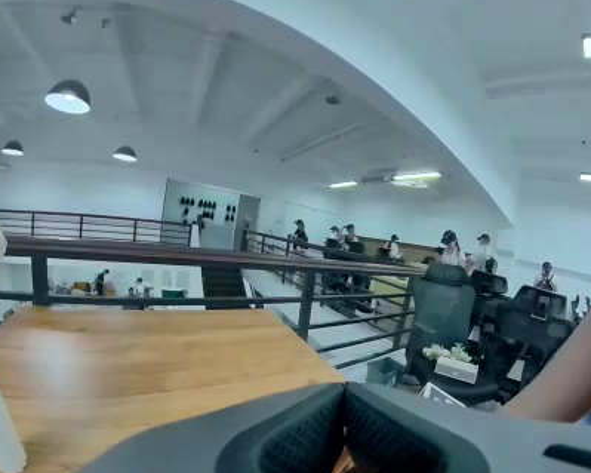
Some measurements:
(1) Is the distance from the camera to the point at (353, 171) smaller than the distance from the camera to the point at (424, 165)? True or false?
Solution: false
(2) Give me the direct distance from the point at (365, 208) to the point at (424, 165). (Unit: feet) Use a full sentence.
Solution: The estimated distance from the point at (424, 165) to the point at (365, 208) is 7.2 ft.
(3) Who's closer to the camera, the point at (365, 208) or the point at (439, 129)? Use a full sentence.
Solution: Of the two, the point at (365, 208) and the point at (439, 129), the one nearest the camera is the point at (439, 129).
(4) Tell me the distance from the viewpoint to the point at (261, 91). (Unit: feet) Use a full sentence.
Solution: The camera's distance to the point at (261, 91) comes out to 15.0 ft.
